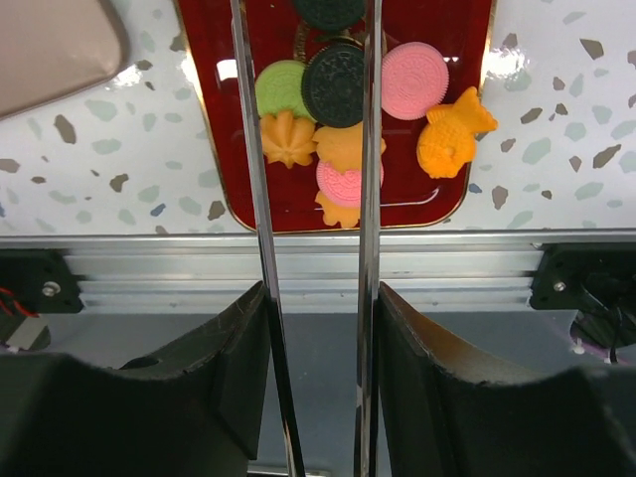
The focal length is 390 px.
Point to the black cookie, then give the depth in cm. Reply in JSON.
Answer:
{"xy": [333, 83], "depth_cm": 22.5}

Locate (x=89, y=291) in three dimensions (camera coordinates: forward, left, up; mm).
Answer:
(359, 218, -44)

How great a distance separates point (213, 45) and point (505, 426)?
0.807ft

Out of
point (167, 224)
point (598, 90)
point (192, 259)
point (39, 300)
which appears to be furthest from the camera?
point (39, 300)

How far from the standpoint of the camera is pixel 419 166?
0.28m

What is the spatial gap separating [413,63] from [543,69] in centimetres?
8.3

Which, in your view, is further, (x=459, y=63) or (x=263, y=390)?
(x=459, y=63)

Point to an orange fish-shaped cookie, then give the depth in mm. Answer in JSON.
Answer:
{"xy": [452, 129], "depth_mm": 235}

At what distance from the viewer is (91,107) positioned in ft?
0.84

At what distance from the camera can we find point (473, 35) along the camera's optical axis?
21.7 centimetres

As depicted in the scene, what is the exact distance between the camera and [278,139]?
246 millimetres

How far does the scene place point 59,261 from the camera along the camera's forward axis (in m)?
0.33

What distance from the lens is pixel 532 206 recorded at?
30.0 centimetres

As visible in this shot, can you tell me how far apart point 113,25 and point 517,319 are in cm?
39.3

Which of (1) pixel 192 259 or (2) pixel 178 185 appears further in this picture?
(1) pixel 192 259

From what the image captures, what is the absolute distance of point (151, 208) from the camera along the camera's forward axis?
30.4cm

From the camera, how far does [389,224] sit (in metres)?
0.29

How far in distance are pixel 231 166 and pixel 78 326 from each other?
0.26 m

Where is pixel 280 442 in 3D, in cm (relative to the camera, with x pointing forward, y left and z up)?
(52.6, 6.1, -26.8)

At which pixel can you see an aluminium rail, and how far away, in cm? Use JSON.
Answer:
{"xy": [318, 263], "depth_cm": 33.5}

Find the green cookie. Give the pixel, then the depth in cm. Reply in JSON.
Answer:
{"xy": [285, 88], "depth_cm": 23.6}
